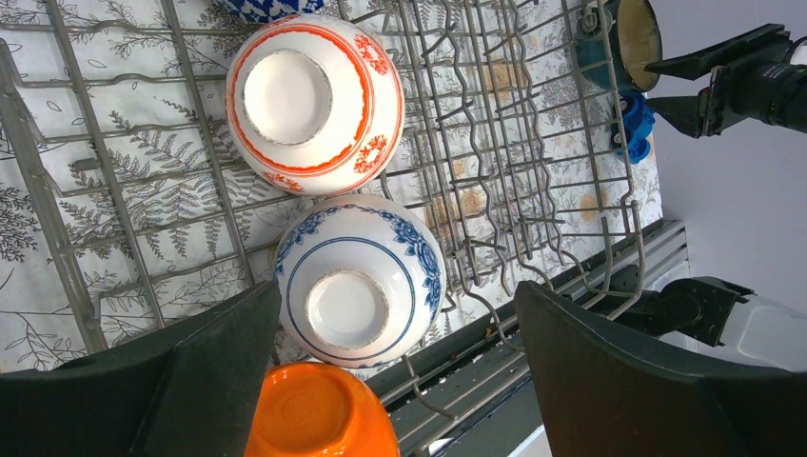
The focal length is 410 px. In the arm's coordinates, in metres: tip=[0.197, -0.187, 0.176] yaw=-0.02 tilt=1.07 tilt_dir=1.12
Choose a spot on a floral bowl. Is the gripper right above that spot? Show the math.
Floral bowl: pixel (360, 267)
Going straight down, the gripper lands at: (284, 272)
Gap right in the picture ≈ 0.029 m
Gap up in the picture ≈ 0.004 m
Picture right, in the arm's axes = (cos(yaw), sin(yaw)) = (cos(-0.02), sin(-0.02)) = (1.000, -0.020)
Picture up, in the arm's axes = (-sin(yaw), cos(yaw)) = (0.020, 1.000)
Move = gap right * picture right + gap up * picture up = 0.029 * (1.000, -0.020) + 0.004 * (0.020, 1.000) = (0.029, 0.003) m
New position = tip + move = (0.197, -0.187) + (0.029, 0.003) = (0.226, -0.184) m
Length of the move = sqrt(0.029^2 + 0.003^2) = 0.029 m
Lined up (within 0.02 m)? 0.029 >= 0.02, so no
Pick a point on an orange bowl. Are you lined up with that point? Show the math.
Orange bowl: pixel (321, 413)
Going straight down, the gripper lands at: (284, 272)
Gap right in the picture ≈ 0.006 m
Gap up in the picture ≈ -0.071 m
Picture right, in the arm's axes = (cos(yaw), sin(yaw)) = (cos(-0.02), sin(-0.02)) = (1.000, -0.020)
Picture up, in the arm's axes = (-sin(yaw), cos(yaw)) = (0.020, 1.000)
Move = gap right * picture right + gap up * picture up = 0.006 * (1.000, -0.020) + (-0.071) * (0.020, 1.000) = (0.005, -0.071) m
New position = tip + move = (0.197, -0.187) + (0.005, -0.071) = (0.202, -0.258) m
Length of the move = sqrt(0.005^2 + (-0.071)^2) = 0.071 m
Lined up (within 0.02 m)? 0.071 >= 0.02, so no
